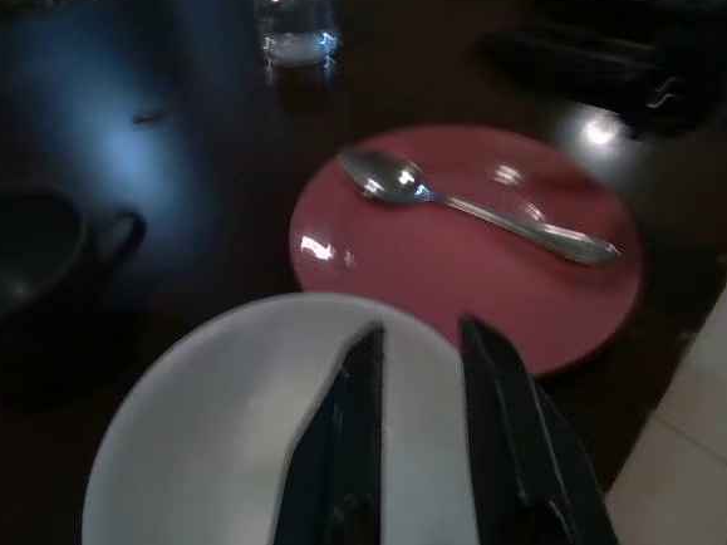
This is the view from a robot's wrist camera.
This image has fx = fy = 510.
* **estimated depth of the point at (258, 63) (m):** 0.514
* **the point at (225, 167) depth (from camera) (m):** 0.401
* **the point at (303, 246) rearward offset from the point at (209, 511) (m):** 0.101
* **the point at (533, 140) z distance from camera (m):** 0.413
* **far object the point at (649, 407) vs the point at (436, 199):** point at (436, 199)
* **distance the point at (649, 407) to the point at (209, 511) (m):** 0.220
